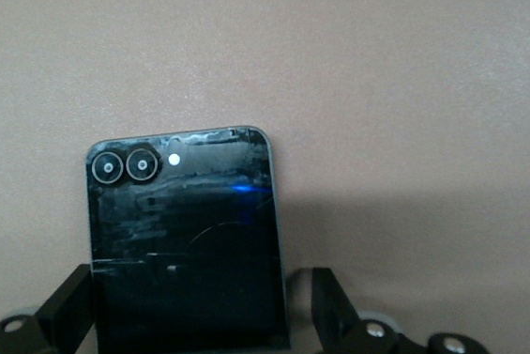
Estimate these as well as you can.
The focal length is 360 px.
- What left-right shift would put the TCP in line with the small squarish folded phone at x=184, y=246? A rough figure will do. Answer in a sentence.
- That's 7 mm to the left.
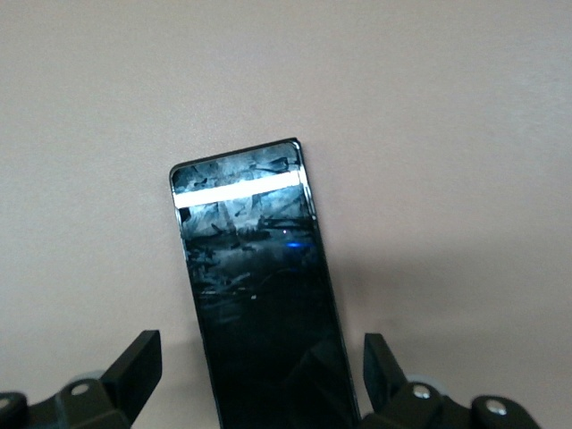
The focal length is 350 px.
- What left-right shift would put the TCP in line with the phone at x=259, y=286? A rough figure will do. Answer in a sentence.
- That's 3 mm to the left.
